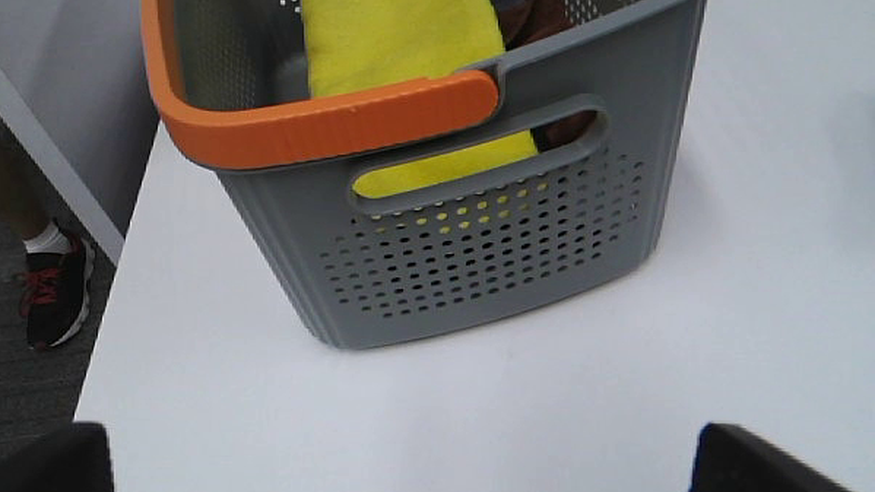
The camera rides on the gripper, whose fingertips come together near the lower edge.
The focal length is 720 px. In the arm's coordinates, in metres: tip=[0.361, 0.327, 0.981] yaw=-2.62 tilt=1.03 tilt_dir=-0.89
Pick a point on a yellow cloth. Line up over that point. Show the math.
Yellow cloth: pixel (400, 31)
Where the gripper would land: below the picture
Error right in the picture ~ -0.042 m
Error up in the picture ~ 0.392 m
Picture right, in the arm's axes = (cos(yaw), sin(yaw)) = (cos(-2.62), sin(-2.62)) = (-0.867, -0.498)
Picture up, in the arm's axes = (-sin(yaw), cos(yaw)) = (0.498, -0.867)
Move = error right * picture right + error up * picture up = -0.042 * (-0.867, -0.498) + 0.392 * (0.498, -0.867) = (0.232, -0.319) m
Target = tip + move = (0.361, 0.327) + (0.232, -0.319) = (0.593, 0.008) m
Length of the move = sqrt(0.232**2 + (-0.319)**2) = 0.394 m
Lined up before moving (within 0.02 m)? 0.394 >= 0.02, so no
